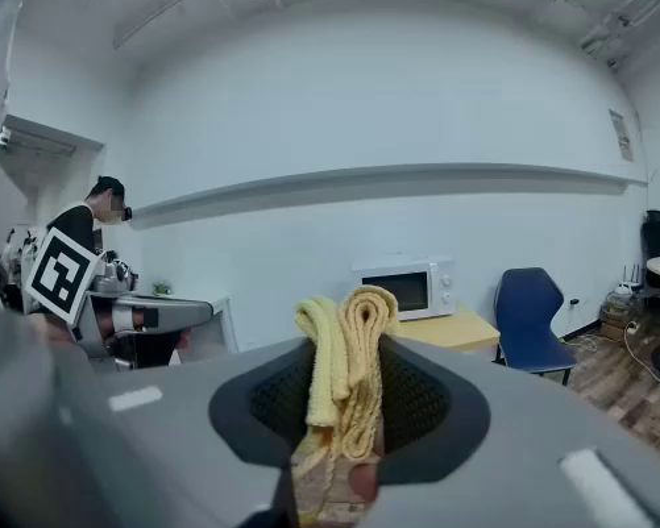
- From the camera, how far is the spot at pixel (x=528, y=194)?
1: 2.048 m 2: 0.937 m
- 2
- What's the camera depth reading for the cloth @ (x=351, y=332)?
1: 0.097 m 2: 0.060 m
- 1
- Does the spot at pixel (x=330, y=84) appear closer to the camera than the spot at pixel (x=235, y=227) in this picture?
1: Yes 2: No
- 1
